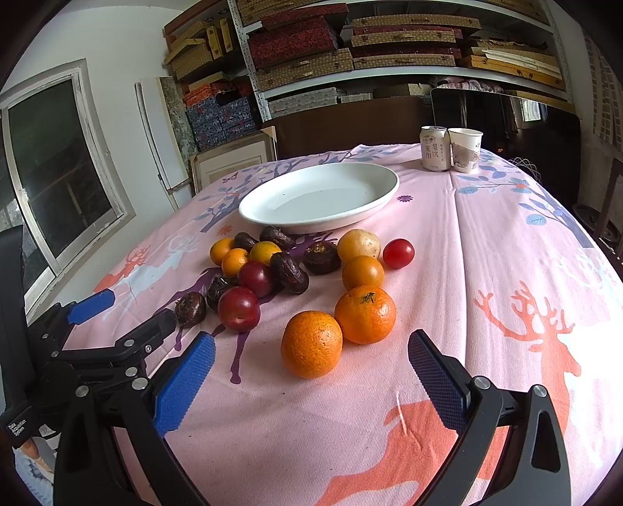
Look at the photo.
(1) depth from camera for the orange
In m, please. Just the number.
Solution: 0.139
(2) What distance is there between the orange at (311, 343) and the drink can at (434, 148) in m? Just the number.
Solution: 0.440
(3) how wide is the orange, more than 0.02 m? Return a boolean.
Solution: true
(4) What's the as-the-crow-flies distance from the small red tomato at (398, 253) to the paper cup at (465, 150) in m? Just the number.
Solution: 0.321
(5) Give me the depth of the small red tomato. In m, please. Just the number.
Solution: 0.218
